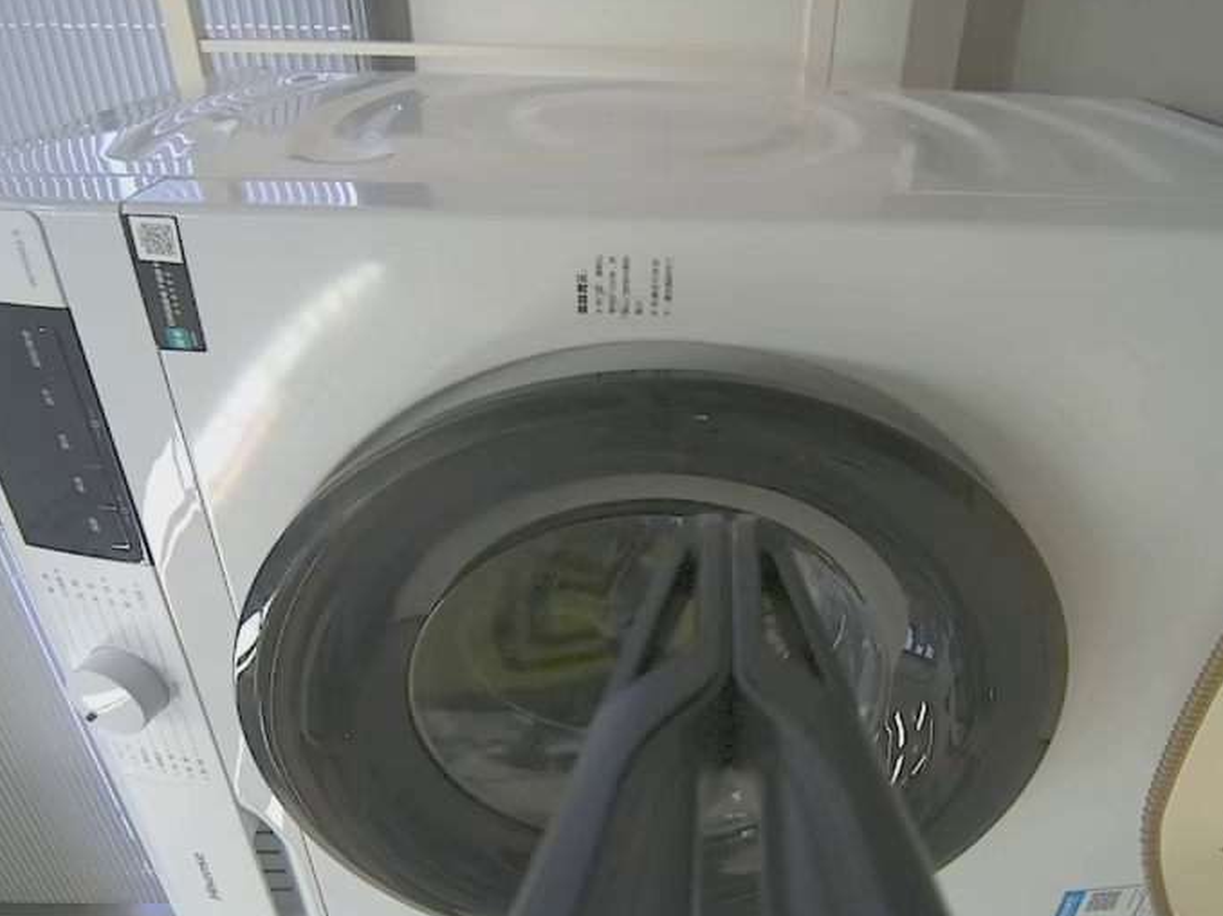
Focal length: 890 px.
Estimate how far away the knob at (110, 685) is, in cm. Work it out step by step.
Real span ≈ 5.0 cm
Endpoints: (84, 659), (147, 722)
Apparent span = √((147 − 84)² + (722 − 659)²) = 89 px
Distance = focal length × real span / apparent span = 890 × 5.0 / 89 = 50.0 cm
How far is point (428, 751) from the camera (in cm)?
54.4
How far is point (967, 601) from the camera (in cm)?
45.5
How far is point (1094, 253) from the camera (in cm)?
41.3
